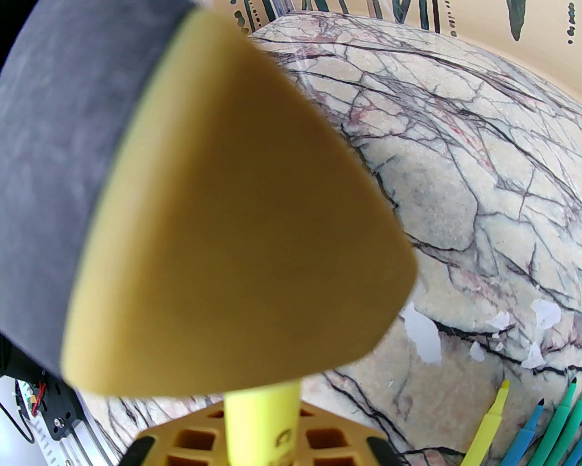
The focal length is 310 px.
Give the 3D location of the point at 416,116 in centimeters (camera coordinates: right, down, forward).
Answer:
(16.3, -12.6, 27.2)

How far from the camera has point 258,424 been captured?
0.045m

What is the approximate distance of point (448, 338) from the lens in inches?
6.71

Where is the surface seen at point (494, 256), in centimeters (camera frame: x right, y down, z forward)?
(18.0, 1.6, 18.2)

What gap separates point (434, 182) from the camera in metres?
0.230

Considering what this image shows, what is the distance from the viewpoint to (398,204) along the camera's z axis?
0.233m

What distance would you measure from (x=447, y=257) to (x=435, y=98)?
7.82 inches

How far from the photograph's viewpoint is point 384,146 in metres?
0.266

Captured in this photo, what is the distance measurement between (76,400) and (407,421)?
30.3cm

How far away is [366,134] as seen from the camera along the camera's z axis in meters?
0.280

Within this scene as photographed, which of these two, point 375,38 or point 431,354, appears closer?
point 431,354

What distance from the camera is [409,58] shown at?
0.327 metres

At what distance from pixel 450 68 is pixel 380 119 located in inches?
6.44

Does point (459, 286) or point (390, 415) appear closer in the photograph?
point (390, 415)

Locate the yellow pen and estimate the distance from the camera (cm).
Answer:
(263,423), 4.5 cm

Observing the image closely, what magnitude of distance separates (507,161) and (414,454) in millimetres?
265

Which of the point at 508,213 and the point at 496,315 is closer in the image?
the point at 496,315

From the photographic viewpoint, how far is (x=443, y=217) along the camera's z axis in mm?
213
